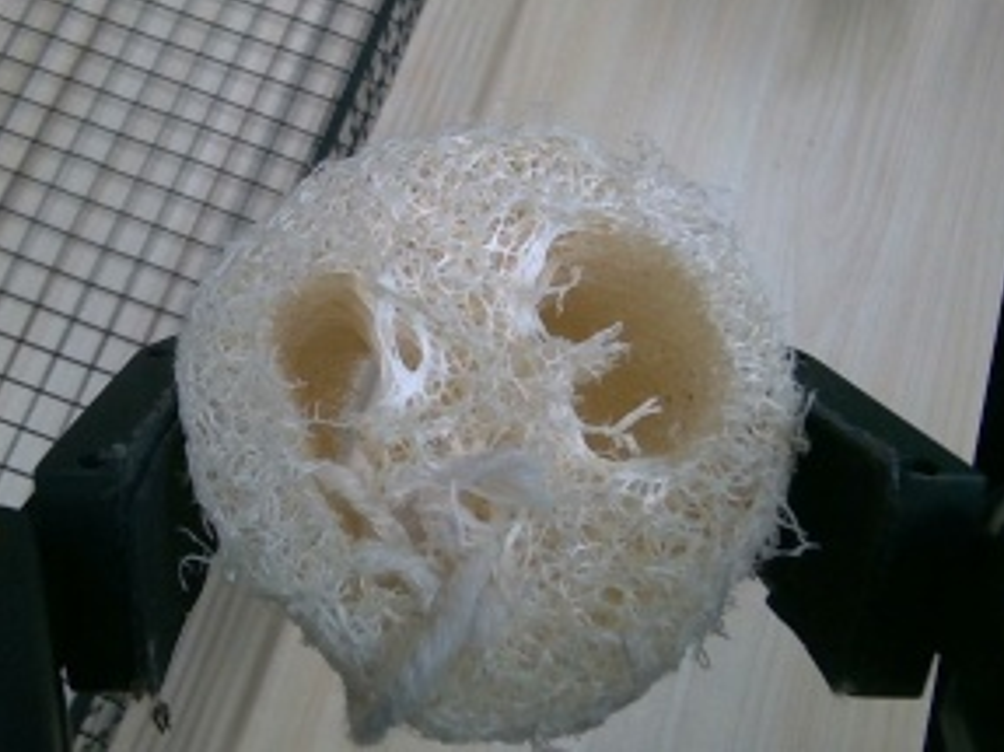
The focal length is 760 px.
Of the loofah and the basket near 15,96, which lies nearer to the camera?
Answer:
The loofah
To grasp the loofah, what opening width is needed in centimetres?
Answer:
~4.8 centimetres
